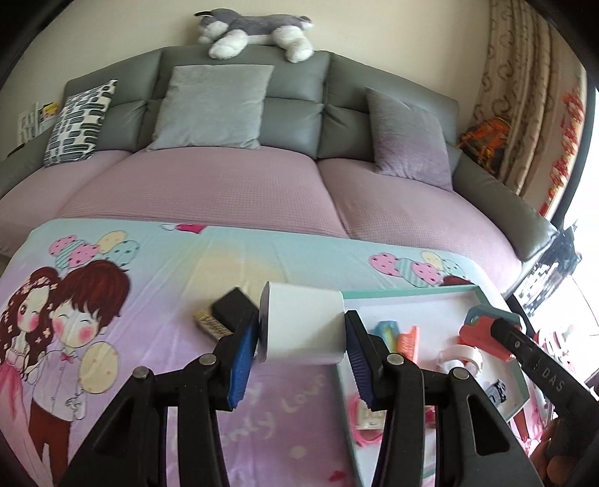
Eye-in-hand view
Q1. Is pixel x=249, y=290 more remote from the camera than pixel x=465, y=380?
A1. yes

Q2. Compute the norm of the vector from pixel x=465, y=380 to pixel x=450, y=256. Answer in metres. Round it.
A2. 0.46 m

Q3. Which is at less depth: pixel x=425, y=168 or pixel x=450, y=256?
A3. pixel x=450, y=256

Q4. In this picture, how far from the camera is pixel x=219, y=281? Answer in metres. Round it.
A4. 0.28 m

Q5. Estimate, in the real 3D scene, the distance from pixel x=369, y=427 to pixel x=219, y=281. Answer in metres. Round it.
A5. 0.24 m

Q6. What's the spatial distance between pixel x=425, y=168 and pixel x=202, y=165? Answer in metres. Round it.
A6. 0.79 m

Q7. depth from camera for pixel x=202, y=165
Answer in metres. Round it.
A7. 0.54 m

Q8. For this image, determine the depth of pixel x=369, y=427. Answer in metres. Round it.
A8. 0.16 m

